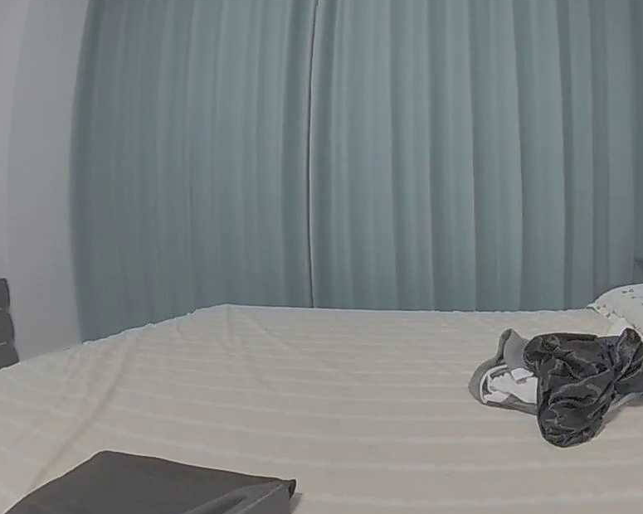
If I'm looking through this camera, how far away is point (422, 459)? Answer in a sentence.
Along the camera's viewing axis, point (422, 459) is 549mm out.
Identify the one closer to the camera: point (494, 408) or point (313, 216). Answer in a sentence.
Point (494, 408) and point (313, 216) differ in depth, and the closer of them is point (494, 408).
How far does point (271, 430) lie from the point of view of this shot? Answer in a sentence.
Point (271, 430) appears at a camera distance of 694mm.
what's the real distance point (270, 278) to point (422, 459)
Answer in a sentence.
From point (270, 278) to point (422, 459) it is 1705mm.
